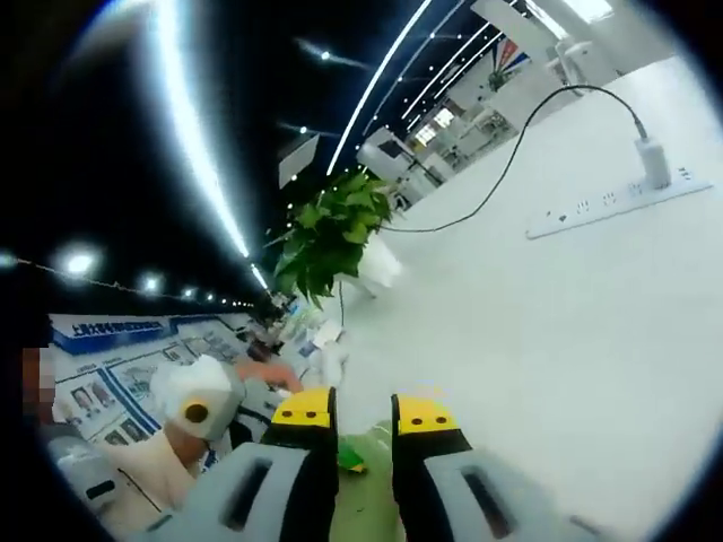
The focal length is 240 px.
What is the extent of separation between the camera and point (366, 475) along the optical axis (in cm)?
13.0

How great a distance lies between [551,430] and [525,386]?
0.051 m

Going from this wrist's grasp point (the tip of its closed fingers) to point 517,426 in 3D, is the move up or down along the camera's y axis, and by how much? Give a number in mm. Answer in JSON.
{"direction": "down", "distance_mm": 57}

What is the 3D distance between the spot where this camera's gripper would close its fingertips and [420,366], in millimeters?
186

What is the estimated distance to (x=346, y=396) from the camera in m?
0.392

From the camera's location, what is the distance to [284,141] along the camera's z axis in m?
3.242

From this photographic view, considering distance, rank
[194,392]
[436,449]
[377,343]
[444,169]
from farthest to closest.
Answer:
[444,169] > [377,343] > [194,392] > [436,449]

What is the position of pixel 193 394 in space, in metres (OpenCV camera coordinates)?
(-0.148, 0.094, 0.135)

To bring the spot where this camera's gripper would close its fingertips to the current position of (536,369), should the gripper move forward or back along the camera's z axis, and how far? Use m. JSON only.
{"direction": "forward", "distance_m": 0.029}

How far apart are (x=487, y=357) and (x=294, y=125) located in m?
4.127

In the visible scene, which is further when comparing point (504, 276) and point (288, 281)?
point (288, 281)

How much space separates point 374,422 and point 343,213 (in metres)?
0.398

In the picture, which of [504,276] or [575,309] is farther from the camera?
[504,276]

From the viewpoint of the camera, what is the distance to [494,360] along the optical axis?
0.205m

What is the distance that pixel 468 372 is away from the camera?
224 millimetres

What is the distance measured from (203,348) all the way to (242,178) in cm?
274.4

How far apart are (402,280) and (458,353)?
0.344m

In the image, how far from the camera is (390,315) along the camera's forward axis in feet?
1.646

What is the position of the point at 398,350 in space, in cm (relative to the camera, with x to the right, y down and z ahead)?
(3.6, 11.5, 37.3)

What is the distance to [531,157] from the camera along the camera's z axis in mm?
418

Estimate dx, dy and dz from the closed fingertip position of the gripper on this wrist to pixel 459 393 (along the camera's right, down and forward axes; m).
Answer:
(0.072, 0.060, 0.084)

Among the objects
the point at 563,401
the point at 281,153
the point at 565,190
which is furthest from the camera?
the point at 281,153

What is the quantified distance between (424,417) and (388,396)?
24.4 centimetres

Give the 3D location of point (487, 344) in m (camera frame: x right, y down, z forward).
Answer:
(0.118, 0.070, 0.228)

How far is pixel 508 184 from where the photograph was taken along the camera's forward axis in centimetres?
43.6

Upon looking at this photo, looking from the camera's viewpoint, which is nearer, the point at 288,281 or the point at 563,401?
the point at 563,401

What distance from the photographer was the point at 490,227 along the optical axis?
39.3 cm
